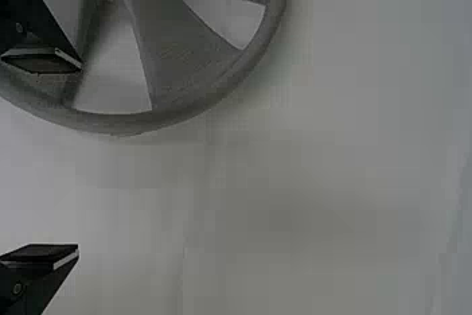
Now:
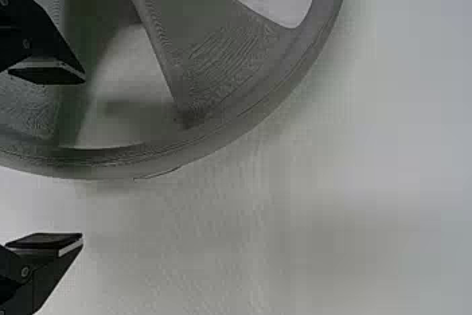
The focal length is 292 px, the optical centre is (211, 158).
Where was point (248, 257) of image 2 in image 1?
[180, 199]
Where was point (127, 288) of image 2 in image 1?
[96, 204]
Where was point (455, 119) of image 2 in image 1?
[344, 133]
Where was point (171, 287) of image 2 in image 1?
[126, 208]
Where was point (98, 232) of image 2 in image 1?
[83, 164]
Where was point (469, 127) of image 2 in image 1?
[353, 141]
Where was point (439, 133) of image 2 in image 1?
[330, 141]
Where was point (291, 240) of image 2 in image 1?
[211, 193]
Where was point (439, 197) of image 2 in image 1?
[319, 184]
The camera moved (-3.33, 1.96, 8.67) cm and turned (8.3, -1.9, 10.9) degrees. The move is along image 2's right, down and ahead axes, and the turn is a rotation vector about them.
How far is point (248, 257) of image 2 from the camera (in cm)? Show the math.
Match in image 1: (180, 199)
Lens distortion: small
With the camera's turn undone = (180, 199) rotated by (-8.3, 1.9, -10.9) degrees = (202, 247)
Disparity in x = 202 - 248 = -46 px
Pixels from centre = 202 - 211 = -9 px
Depth = (focal length · move right - pixels from centre · move ahead) / disparity = (292 · (-3.33) - (-9) · 8.67) / (-46) = (-972.36 - (-78.03)) / (-46) = -894.33 / (-46) = 19.4 cm
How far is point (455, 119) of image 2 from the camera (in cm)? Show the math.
Match in image 1: (344, 133)
Lens distortion: small
With the camera's turn undone = (344, 133) rotated by (-8.3, 1.9, -10.9) degrees = (351, 149)
Disparity in x = 351 - 455 = -104 px
Pixels from centre = 351 - 211 = 140 px
Depth = (focal length · move right - pixels from centre · move ahead) / disparity = (292 · (-3.33) - 140 · 8.67) / (-104) = (-972.36 - 1213.8) / (-104) = -2186.16 / (-104) = 21.0 cm
